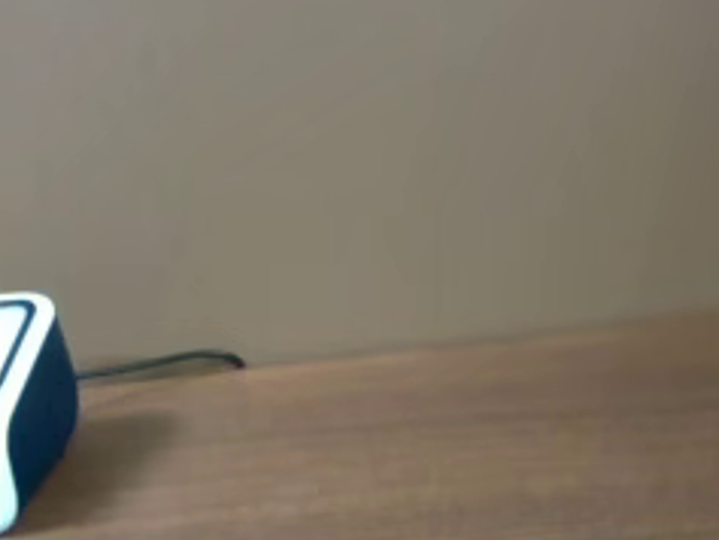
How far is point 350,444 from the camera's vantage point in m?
0.53

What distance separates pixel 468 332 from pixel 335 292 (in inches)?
3.54

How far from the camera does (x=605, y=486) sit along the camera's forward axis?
1.476ft

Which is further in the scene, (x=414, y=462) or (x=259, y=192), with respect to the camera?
(x=259, y=192)

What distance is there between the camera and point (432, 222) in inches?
24.10

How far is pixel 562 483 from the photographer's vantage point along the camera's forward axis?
0.46 metres

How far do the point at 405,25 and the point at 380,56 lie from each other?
0.86 inches

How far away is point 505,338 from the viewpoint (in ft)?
2.09

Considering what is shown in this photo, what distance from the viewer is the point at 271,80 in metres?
0.59

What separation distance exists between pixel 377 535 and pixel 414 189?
0.781ft

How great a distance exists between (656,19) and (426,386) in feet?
0.81

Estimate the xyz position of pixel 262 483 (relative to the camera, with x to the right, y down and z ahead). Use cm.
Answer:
(-4.9, 11.0, 50.1)

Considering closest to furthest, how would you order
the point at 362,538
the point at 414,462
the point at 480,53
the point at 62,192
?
the point at 362,538 → the point at 414,462 → the point at 480,53 → the point at 62,192

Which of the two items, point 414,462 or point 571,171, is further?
point 571,171

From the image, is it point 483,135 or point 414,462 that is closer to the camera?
point 414,462

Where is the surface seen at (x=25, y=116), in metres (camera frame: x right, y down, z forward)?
(-0.197, -0.089, 0.604)

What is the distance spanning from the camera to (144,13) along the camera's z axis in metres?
0.58

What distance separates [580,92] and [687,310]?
0.16 meters

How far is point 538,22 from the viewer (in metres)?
0.57

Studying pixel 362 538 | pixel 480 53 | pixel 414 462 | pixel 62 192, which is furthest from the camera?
pixel 62 192

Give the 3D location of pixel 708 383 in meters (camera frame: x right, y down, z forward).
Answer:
(0.192, 0.063, 0.530)

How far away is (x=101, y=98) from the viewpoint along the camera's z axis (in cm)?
59.7

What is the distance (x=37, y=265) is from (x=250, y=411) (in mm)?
171
